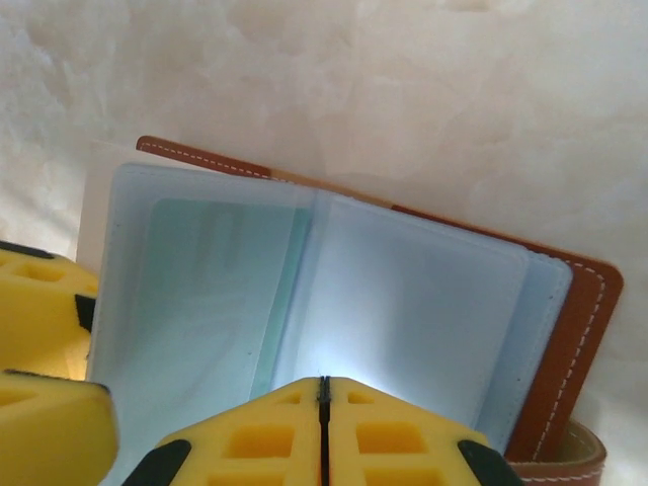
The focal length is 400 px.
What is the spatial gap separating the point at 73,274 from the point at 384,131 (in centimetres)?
9.5

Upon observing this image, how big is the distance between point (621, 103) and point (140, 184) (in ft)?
0.355

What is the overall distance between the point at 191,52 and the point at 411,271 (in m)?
0.116

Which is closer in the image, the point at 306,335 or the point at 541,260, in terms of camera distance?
the point at 541,260

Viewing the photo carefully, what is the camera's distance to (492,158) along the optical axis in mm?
105

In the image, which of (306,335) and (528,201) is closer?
(528,201)

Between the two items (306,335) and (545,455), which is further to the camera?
(306,335)

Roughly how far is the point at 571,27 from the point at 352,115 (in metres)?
0.059

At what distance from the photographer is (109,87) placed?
0.561 ft

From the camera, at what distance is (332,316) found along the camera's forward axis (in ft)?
0.413

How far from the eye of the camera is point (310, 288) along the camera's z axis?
0.424ft

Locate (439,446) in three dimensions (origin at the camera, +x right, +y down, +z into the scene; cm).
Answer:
(1.8, 3.1, 6.2)

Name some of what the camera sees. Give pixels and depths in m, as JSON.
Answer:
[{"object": "card holder", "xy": [572, 305], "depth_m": 0.098}]

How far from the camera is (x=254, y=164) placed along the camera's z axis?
13.9 centimetres

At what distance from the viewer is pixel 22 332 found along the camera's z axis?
93 millimetres

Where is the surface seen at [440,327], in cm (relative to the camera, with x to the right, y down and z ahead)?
(3.2, 2.2, 10.9)

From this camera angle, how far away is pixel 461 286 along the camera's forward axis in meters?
0.106

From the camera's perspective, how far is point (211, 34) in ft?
0.472
